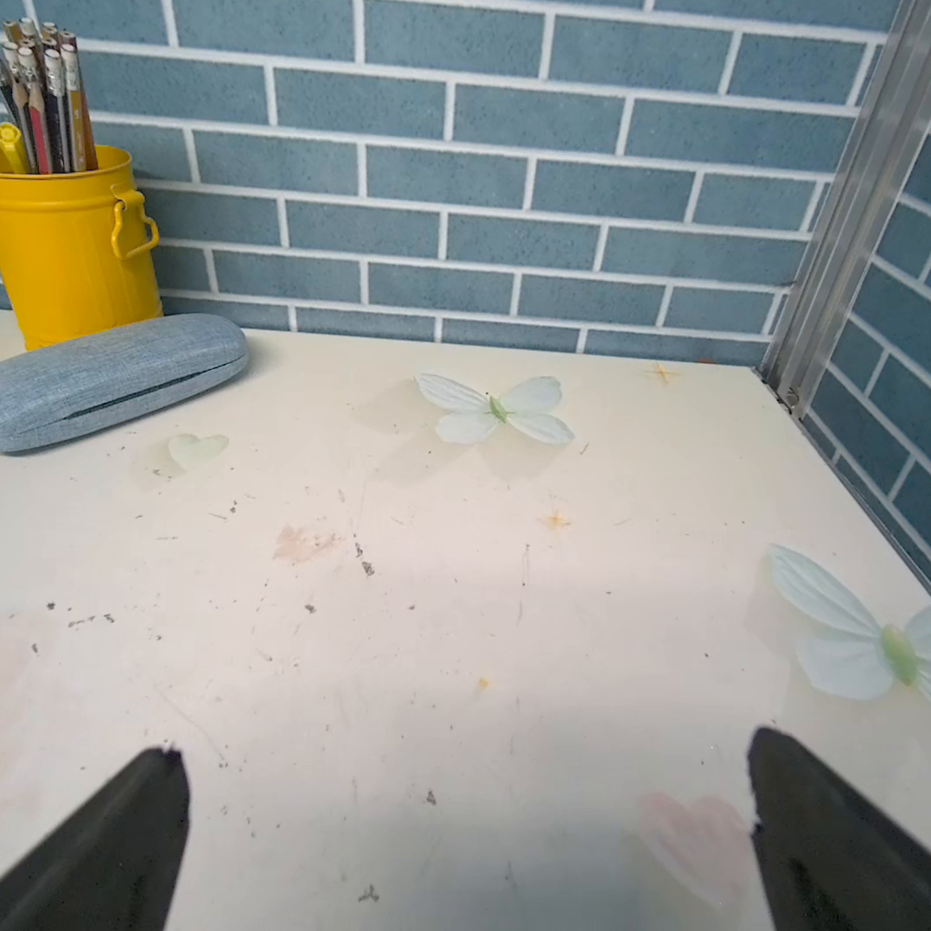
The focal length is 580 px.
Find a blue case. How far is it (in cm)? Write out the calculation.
Location: (72, 388)
Edge pixels: (86, 337), (111, 425)
Size in the image = √((111 − 86)² + (425 − 337)²) = 91 px
Physical size ≈ 5.3 cm
Depth = focal length × physical size ÷ size in the image = 580 × 5.3 ÷ 91 = 33.8 cm
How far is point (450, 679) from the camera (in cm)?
24.0
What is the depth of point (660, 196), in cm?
44.4
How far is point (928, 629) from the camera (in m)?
0.280
